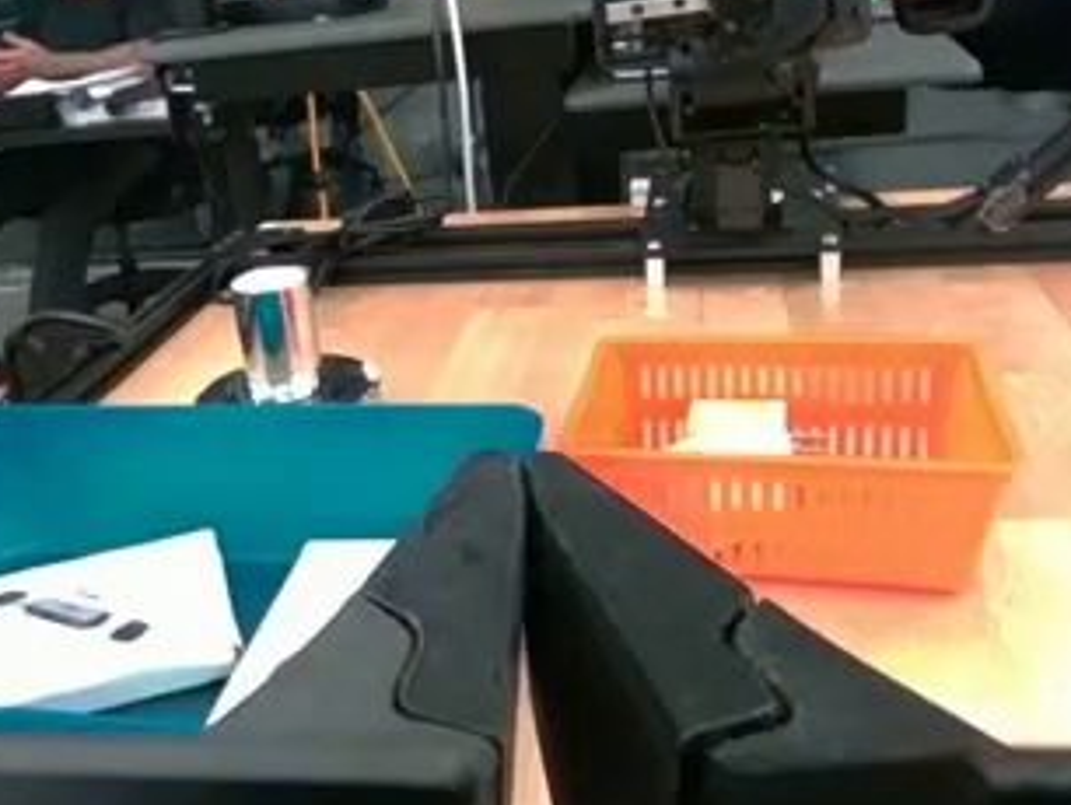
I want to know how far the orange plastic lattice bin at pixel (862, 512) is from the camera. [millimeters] 385 millimeters
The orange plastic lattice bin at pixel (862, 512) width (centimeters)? 15.0 centimeters
